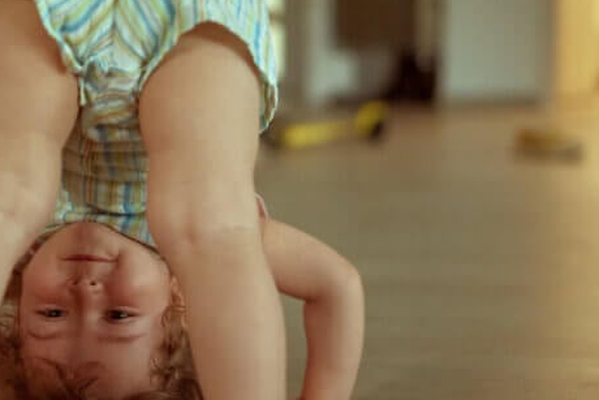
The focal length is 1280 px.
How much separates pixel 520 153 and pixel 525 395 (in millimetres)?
2717

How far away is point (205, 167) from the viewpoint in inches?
33.6

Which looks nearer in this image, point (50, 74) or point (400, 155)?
point (50, 74)

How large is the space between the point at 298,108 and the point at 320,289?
515 centimetres

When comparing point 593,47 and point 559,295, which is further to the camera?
point 593,47

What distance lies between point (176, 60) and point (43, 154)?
118 millimetres

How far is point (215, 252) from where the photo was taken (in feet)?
2.70

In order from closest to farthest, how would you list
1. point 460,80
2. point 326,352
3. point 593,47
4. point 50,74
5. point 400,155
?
1. point 50,74
2. point 326,352
3. point 400,155
4. point 460,80
5. point 593,47

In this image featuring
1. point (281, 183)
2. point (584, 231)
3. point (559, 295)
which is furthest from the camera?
point (281, 183)

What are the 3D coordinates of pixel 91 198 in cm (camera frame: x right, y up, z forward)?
(-18, 0, 109)

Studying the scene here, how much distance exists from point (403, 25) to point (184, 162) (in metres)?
6.19

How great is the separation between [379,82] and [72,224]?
6223mm

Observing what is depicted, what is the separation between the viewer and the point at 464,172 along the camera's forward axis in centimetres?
336

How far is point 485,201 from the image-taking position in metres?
2.77

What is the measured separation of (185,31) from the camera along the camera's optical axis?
90 centimetres

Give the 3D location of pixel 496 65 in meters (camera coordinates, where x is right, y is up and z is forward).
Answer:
(0.99, 0.68, 6.54)

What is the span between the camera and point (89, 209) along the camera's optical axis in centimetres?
109

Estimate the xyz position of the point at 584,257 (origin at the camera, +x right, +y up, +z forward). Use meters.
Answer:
(0.45, -0.09, 2.05)

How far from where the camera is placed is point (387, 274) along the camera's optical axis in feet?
6.20

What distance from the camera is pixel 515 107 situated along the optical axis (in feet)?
20.7

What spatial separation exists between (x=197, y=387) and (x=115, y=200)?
0.57 feet

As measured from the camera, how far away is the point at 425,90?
22.4 feet

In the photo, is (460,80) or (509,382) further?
(460,80)
